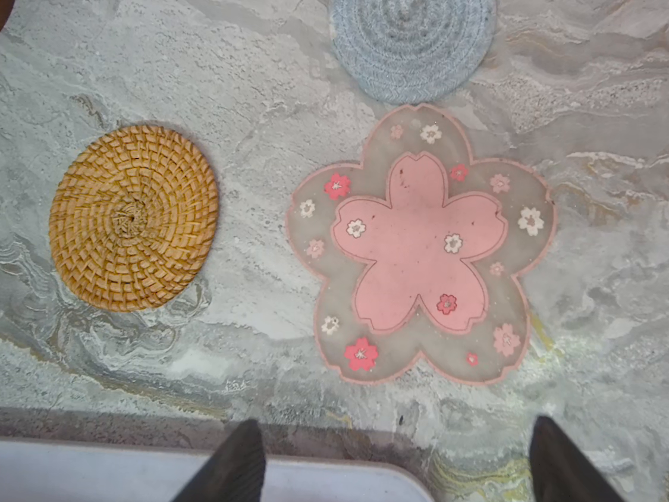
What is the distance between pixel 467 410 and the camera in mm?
216

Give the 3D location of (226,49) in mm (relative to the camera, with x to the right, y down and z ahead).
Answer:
(-69, -124, 266)

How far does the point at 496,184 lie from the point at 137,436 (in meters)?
0.25

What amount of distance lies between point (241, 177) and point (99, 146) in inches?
3.70

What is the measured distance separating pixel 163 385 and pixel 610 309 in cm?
25.5

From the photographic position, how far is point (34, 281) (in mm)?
280

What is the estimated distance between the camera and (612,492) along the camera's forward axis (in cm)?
7.1

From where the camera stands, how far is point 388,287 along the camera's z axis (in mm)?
228

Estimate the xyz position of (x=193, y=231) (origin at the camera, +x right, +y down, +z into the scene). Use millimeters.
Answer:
(-82, -12, 255)

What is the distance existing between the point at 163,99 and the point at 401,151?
0.16 metres

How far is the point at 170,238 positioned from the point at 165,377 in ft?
0.25

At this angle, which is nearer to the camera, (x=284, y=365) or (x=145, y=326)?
(x=284, y=365)

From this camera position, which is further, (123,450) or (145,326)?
(145,326)

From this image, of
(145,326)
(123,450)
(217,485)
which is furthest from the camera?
(145,326)

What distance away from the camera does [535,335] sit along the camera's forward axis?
0.21 m

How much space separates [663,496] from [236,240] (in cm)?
26.3

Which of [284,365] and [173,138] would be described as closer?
[284,365]

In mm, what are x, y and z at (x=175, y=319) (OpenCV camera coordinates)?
(-92, 36, 257)

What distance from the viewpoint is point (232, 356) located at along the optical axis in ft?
0.81

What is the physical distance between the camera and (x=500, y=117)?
22.3cm

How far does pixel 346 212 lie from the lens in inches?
9.32

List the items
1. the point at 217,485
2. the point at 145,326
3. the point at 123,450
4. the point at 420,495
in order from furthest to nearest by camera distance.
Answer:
the point at 145,326
the point at 123,450
the point at 420,495
the point at 217,485

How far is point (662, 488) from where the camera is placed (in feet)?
0.63
